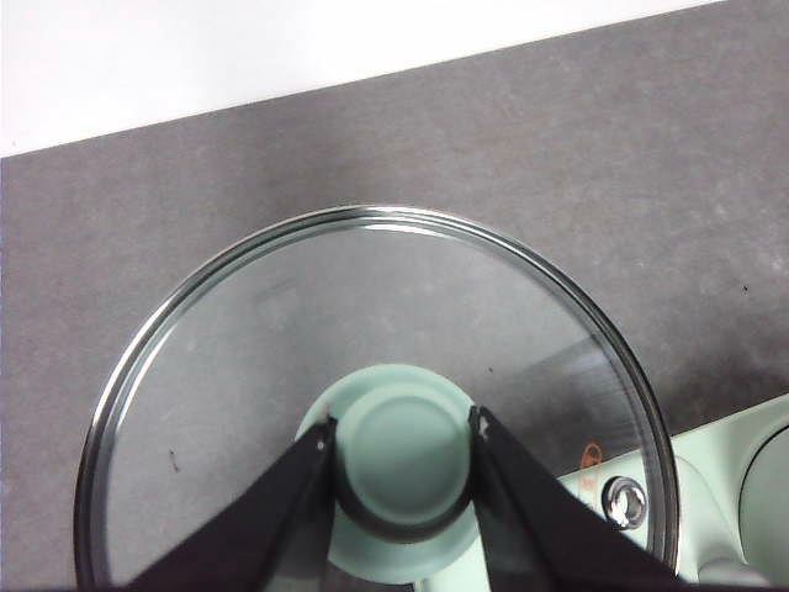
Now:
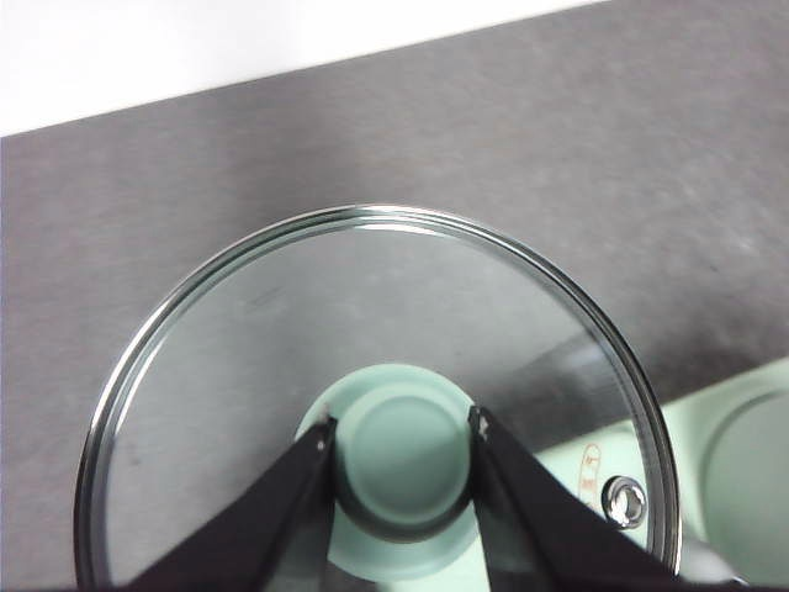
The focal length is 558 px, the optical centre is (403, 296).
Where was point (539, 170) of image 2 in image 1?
[569, 188]
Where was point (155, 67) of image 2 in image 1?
[194, 83]
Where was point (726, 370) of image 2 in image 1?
[759, 390]
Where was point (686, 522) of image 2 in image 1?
[727, 545]
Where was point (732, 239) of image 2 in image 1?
[764, 259]
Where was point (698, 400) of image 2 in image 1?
[735, 420]
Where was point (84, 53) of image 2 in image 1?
[126, 69]
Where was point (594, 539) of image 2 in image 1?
on the gripper
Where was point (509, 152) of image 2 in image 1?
[540, 169]
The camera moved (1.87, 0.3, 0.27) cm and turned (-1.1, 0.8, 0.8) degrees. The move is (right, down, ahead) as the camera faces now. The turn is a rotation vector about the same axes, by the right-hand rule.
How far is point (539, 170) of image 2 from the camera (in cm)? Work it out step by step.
Same point in image 1: (569, 188)
Lens distortion: small
With the camera's turn undone = (569, 188) rotated by (1.1, -0.8, -0.8) degrees = (560, 175)
Shift in x = 560 − 539 = 21 px
Pixels from centre = 560 − 403 = 157 px
Depth = (focal length × move right − pixels from centre × move ahead) / shift = (558 × 1.87 − 157 × 0.27) / 21 = (1043.46 − 42.39) / 21 = 1001.07 / 21 = 47.7 cm
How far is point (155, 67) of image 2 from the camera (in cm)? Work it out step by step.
Same point in image 1: (194, 83)
Lens distortion: small
With the camera's turn undone = (194, 83) rotated by (1.1, -0.8, -0.8) degrees = (180, 72)
Shift in x = 180 − 155 = 25 px
Pixels from centre = 180 − 403 = -223 px
Depth = (focal length × move right − pixels from centre × move ahead) / shift = (558 × 1.87 − (-223) × 0.27) / 25 = (1043.46 − (-60.21)) / 25 = 1103.67 / 25 = 44.1 cm
